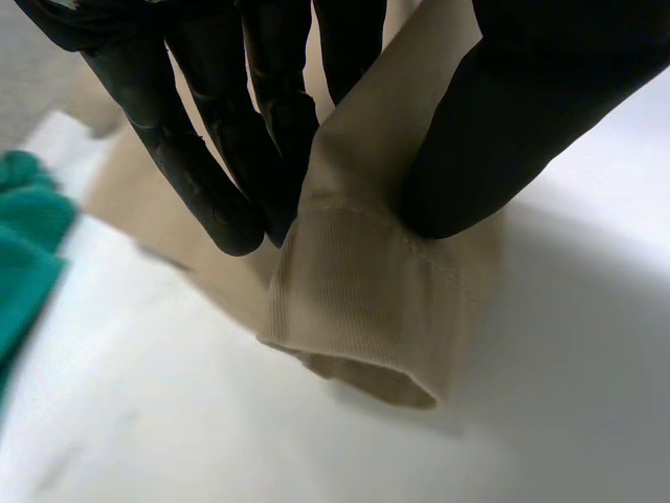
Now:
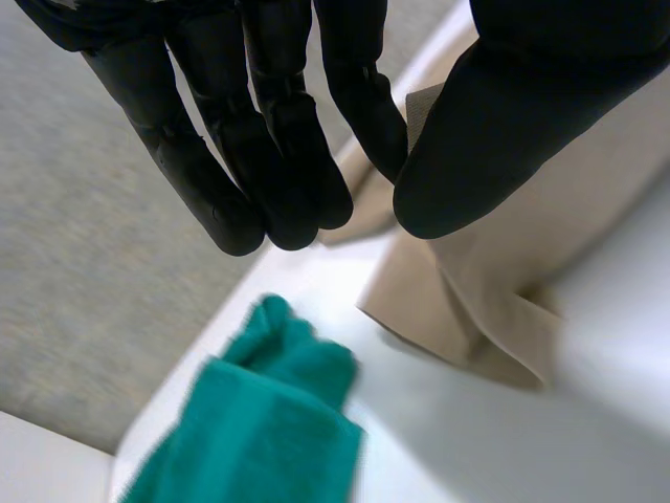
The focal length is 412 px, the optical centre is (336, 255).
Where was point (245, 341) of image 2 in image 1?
out of view
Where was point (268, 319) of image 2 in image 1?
[9, 171]
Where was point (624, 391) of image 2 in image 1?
hidden
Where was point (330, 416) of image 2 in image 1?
[28, 249]
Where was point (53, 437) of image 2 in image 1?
out of view
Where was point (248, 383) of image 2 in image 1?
out of view
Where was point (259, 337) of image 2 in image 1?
out of view
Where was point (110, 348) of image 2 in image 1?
out of view
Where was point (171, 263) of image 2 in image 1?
out of view
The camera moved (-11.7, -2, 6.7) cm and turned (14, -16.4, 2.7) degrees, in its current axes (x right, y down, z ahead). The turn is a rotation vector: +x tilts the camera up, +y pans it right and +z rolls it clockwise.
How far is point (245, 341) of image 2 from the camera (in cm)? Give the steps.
In image 1: out of view, so can't triangulate
Estimated depth: about 33.8 cm
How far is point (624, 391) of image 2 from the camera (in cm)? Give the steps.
In image 1: hidden, so can't triangulate
Estimated depth: about 16.5 cm
